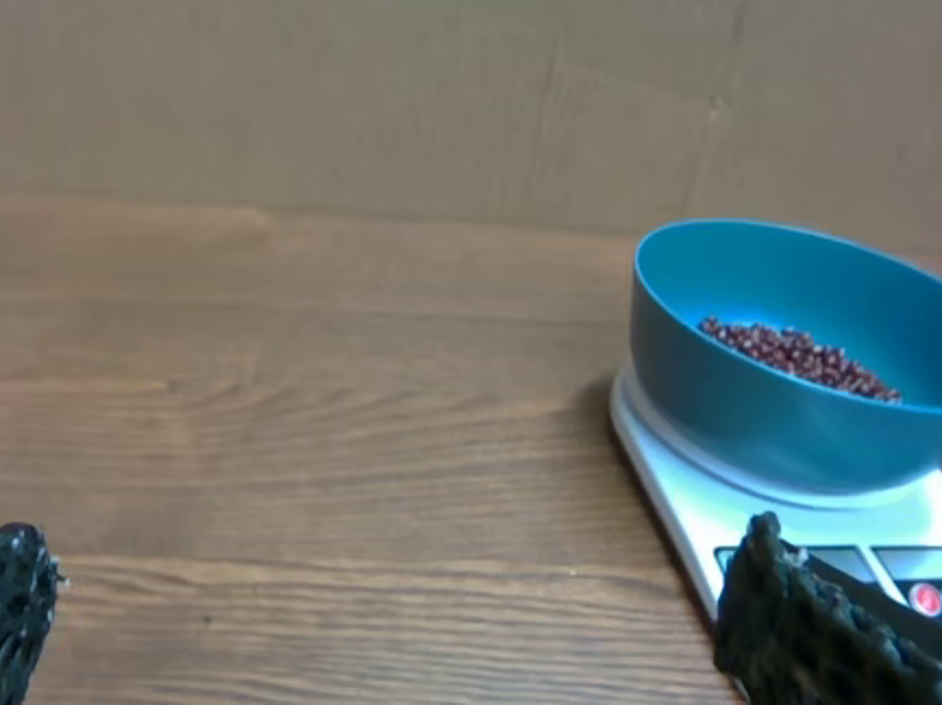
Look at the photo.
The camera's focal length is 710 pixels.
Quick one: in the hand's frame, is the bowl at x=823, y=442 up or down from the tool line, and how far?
93 mm down.
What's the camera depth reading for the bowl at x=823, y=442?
274 mm.
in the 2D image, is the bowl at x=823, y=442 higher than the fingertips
Yes.
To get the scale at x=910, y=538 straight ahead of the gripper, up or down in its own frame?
Down.
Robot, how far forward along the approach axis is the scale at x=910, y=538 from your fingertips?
163 mm.
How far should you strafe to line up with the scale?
226 mm right.
